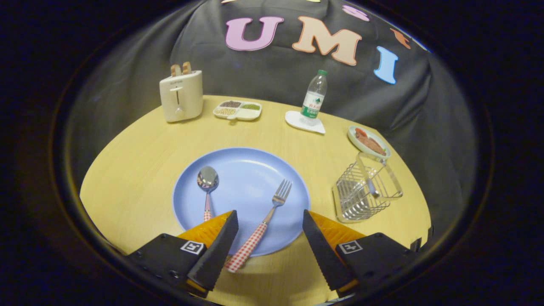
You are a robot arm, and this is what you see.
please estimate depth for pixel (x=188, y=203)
Roughly 0.176 meters
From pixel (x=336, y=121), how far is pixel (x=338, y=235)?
Roughly 0.594 meters
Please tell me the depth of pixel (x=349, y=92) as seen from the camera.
Roughly 0.573 meters
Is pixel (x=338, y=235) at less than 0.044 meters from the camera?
Nope
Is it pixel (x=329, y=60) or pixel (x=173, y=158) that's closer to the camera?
Pixel (x=173, y=158)
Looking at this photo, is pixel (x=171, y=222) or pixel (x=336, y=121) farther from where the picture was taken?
Pixel (x=336, y=121)
